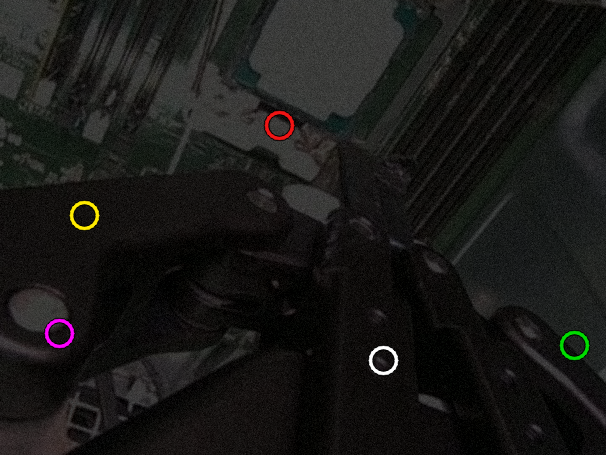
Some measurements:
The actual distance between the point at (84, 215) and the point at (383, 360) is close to 4.3 centimetres.
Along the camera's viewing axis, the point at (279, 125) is 24.4 centimetres out.
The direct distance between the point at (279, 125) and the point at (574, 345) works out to 12.5 centimetres.
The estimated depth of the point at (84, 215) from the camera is 8.6 centimetres.
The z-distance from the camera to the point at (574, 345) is 19.5 centimetres.
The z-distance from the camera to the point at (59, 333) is 6.7 centimetres.
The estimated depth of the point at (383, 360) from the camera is 8.5 centimetres.
